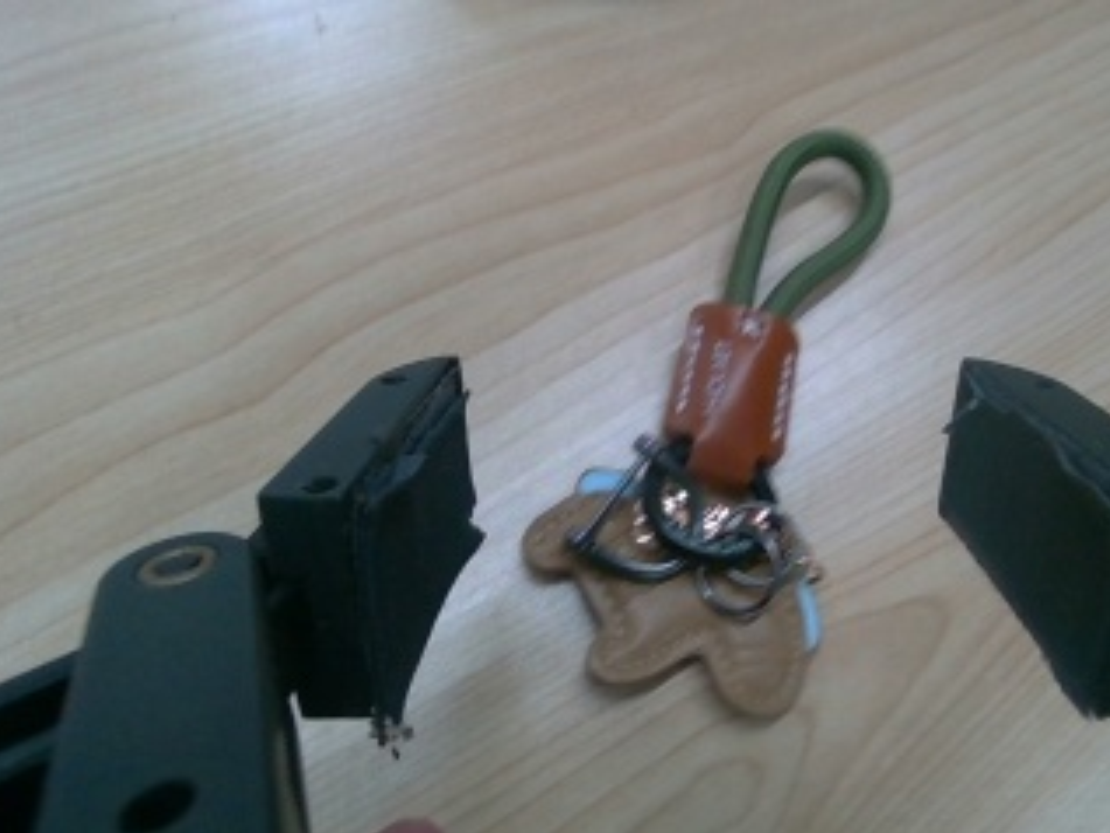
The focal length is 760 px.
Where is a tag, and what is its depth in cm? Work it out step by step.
Location: (737, 358)
Endpoints: (713, 489), (749, 310)
Apparent size = sqrt((749 - 713)^2 + (489 - 310)^2) = 183 px
True size: about 4.0 cm
Distance = focal length * true size / apparent size = 760 * 4.0 / 183 = 16.6 cm
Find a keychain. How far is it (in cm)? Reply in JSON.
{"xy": [674, 540], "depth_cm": 14.2}
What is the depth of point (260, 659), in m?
0.060
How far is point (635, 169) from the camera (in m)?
0.197
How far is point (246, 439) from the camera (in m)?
0.151
